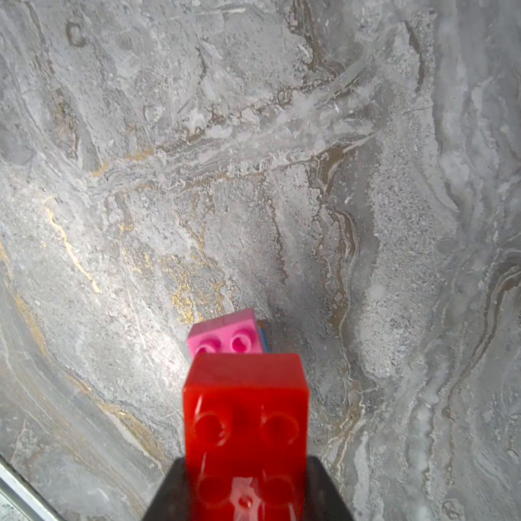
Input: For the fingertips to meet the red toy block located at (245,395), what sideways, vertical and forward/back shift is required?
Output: 0.1 inches left, then 1.2 inches up, then 0.1 inches back.
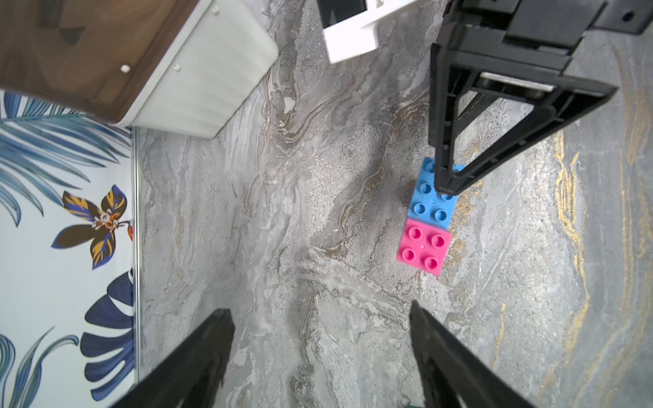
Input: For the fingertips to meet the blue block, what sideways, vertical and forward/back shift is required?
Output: 3.3 inches right, then 0.1 inches up, then 3.4 inches forward.
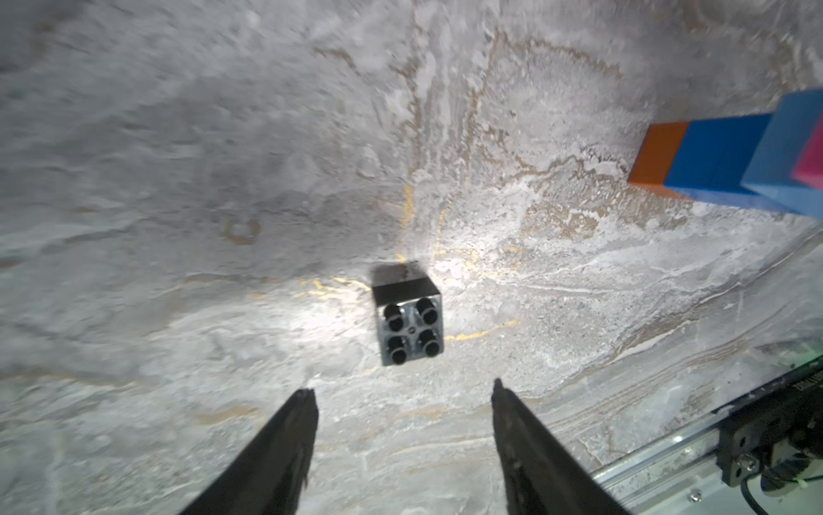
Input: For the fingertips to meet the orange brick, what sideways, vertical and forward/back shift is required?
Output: 5.2 inches right, then 2.7 inches up, then 3.6 inches forward.
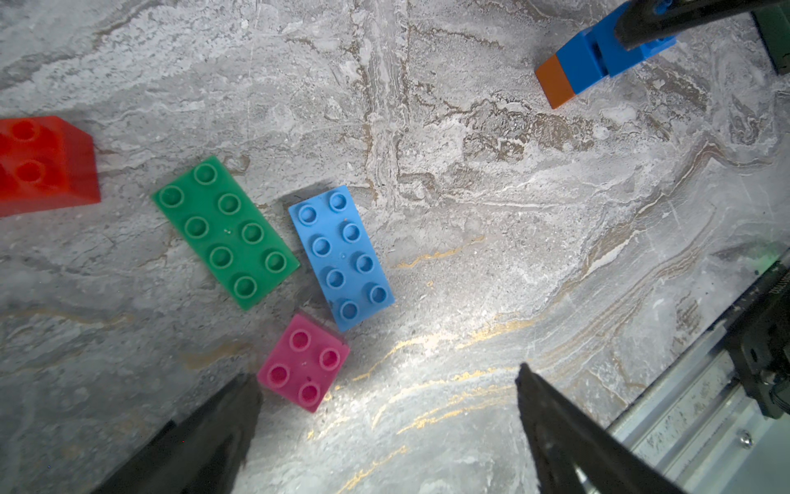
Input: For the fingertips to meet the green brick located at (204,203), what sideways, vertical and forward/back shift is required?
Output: 3.3 inches left, then 1.7 inches up, then 2.1 inches forward.
